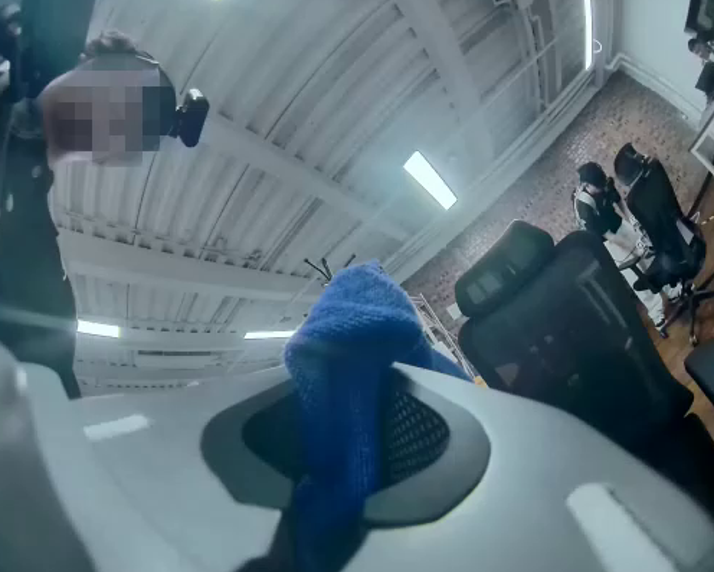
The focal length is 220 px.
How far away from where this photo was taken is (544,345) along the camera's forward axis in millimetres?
480

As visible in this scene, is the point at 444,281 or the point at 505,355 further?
the point at 444,281

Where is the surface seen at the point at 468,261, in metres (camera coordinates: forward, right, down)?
(2.872, 1.577, -0.315)

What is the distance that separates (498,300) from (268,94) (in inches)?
71.77

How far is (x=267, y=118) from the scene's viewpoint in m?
1.261

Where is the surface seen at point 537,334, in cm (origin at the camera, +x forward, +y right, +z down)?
(50.1, 49.1, 14.8)

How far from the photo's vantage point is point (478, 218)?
278.0 cm

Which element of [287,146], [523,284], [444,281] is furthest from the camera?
[444,281]

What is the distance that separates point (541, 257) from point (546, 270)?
0.039 meters

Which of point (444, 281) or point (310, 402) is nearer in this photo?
point (310, 402)

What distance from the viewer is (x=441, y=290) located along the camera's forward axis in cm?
314.1

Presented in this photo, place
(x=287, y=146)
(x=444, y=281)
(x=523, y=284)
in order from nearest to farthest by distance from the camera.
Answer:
1. (x=523, y=284)
2. (x=287, y=146)
3. (x=444, y=281)

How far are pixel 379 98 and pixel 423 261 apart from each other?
2.333 metres

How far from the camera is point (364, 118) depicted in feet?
5.166

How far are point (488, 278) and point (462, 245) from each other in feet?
8.590

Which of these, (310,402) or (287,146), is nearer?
(310,402)

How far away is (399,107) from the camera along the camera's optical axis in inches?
62.01

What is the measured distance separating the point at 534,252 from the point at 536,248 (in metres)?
0.013

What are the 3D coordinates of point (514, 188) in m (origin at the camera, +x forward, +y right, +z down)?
(2.422, 2.194, -1.276)

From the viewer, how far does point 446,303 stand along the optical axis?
306.7 centimetres

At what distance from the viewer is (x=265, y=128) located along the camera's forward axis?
4.345ft

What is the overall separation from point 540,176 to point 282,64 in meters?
3.208

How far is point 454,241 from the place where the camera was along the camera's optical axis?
3.027 metres
